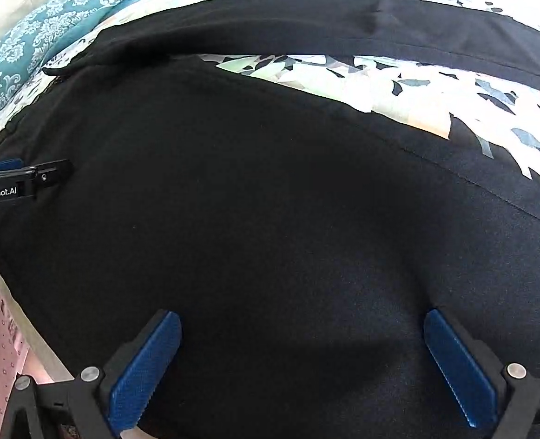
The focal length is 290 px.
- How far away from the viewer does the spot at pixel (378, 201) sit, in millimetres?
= 117
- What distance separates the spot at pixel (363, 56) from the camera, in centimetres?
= 18.3
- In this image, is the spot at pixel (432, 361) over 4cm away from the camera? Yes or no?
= Yes
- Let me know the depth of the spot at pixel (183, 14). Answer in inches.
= 12.2
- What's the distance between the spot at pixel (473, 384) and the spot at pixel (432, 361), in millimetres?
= 29
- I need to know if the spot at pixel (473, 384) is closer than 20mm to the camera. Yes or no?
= No
